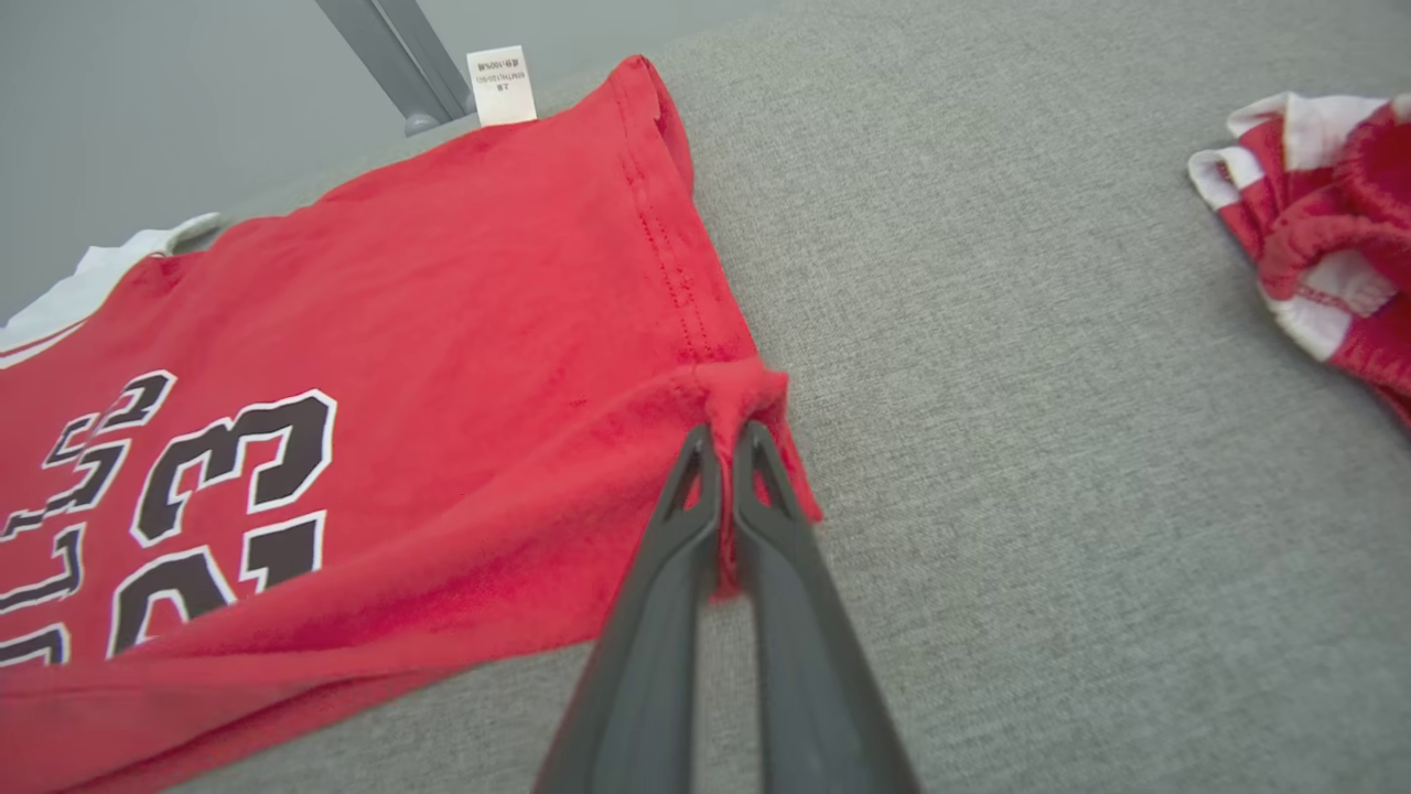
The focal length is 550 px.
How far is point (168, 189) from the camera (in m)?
0.55
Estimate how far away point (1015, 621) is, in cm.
12.1
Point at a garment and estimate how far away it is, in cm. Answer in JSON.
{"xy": [340, 442], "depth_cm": 17.6}
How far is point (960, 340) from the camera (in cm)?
15.5
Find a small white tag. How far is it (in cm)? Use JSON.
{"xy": [502, 89], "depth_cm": 24.4}
